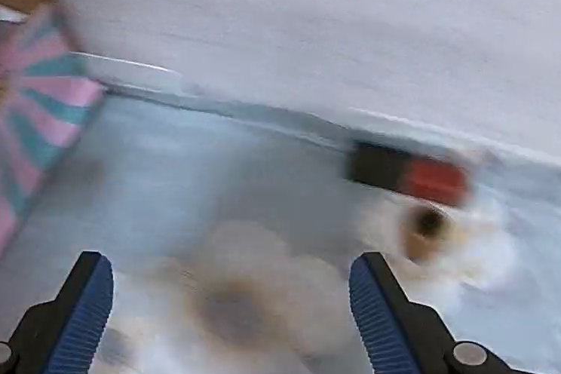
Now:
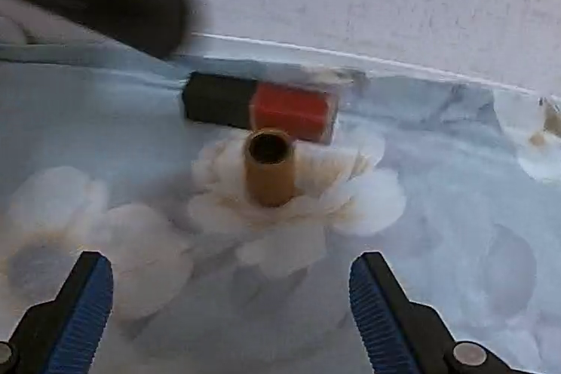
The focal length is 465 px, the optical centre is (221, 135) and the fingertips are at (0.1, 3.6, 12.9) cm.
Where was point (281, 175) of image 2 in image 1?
[429, 236]
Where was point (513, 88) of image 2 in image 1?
out of view
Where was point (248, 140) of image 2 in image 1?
[404, 204]
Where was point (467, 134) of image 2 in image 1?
out of view
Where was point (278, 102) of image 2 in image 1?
[426, 172]
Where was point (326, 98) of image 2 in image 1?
[462, 171]
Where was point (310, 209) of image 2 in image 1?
[448, 267]
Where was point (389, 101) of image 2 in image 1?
[512, 178]
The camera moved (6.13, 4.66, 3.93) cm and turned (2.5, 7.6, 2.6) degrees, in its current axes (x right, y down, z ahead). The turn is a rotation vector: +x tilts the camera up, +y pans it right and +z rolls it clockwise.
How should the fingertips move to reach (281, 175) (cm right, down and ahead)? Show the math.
Match in image 1: (429, 236)
Lens distortion: too large to triangulate
Estimated depth ≈ 20.0 cm
Right of the camera = (x − centre x) × depth / focal length = (281 − 221) × 20.0 / 465 = 2.6 cm
Down from the camera = (y − centre y) × depth / focal length = (175 − 135) × 20.0 / 465 = 1.7 cm
From the fingertips = (right, down, depth) − fingertips = (2.6, 1.7, 20.0) − (0.1, 3.6, 12.9) = (2.5, -1.9, 7.1) cm
Would the fingertips close on that exact spot? no
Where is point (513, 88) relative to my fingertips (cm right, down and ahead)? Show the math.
Match in image 1: out of view, so can't triangulate
Estimated depth ≈ 19.9 cm
Right of the camera ≈ 14.7 cm
Down from the camera ≈ -2.4 cm
From the fingertips = (right, down, depth) − fingertips = (14.7, -2.4, 19.9) − (0.1, 3.6, 12.9) = (14.6, -6.0, 7.0) cm
Would the fingertips close on that exact spot? no
